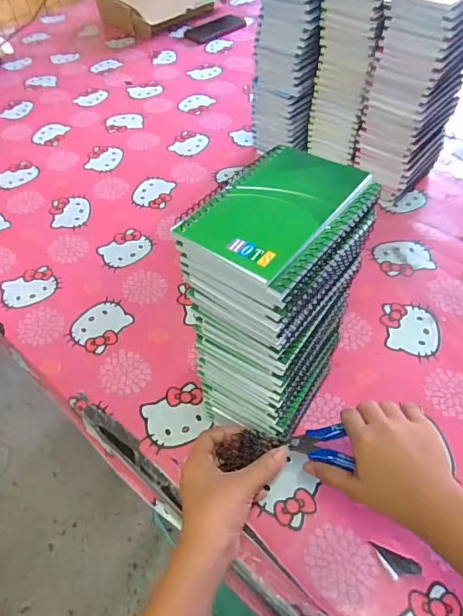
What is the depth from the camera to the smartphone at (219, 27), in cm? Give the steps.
Edge pixels: (187, 39), (244, 19)
Physical size across the view: about 16.3 cm
Apparent size = sqrt((244 - 187)^2 + (39 - 19)^2) = 60 px
Focal length: about 450 px
Distance from the camera = focal length * physical size / apparent size = 450 * 16.3 / 60 = 122.2 cm
